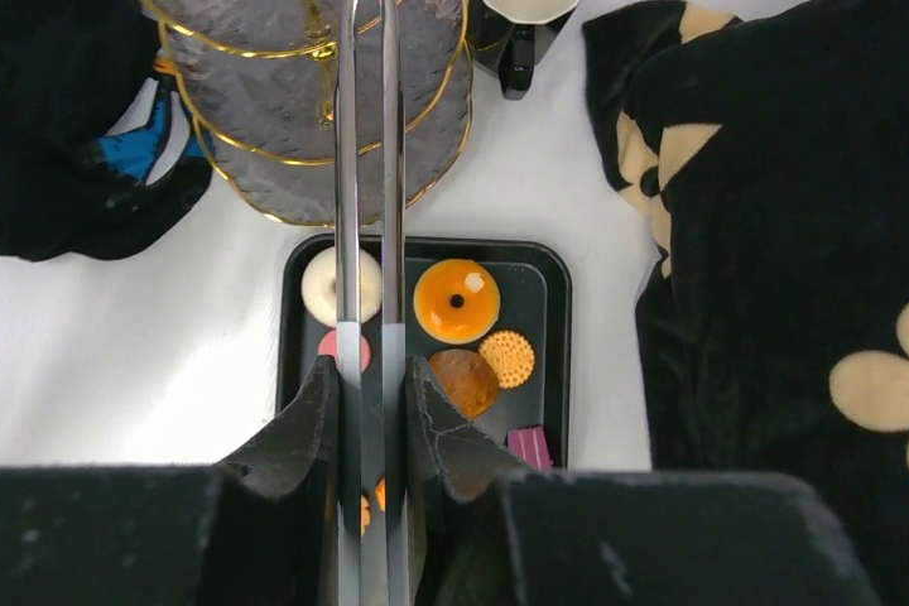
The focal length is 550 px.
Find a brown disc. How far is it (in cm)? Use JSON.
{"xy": [465, 373], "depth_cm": 44.1}
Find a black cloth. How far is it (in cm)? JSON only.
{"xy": [754, 116], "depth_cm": 35.7}
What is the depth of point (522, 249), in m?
0.459
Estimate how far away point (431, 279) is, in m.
0.453
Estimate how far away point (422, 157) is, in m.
0.435
